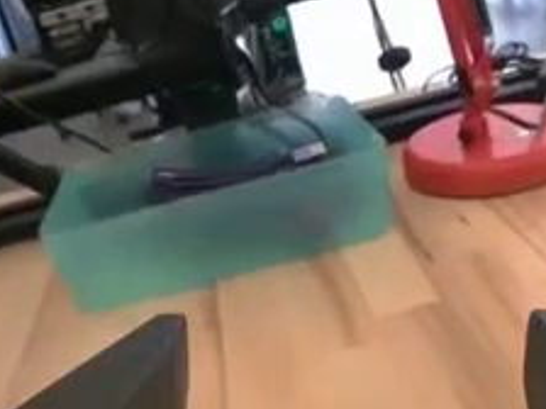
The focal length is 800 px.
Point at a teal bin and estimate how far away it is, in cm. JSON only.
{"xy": [140, 244], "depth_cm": 55.5}
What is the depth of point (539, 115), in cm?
66.3
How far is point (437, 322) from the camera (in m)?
0.46
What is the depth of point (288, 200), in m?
0.56
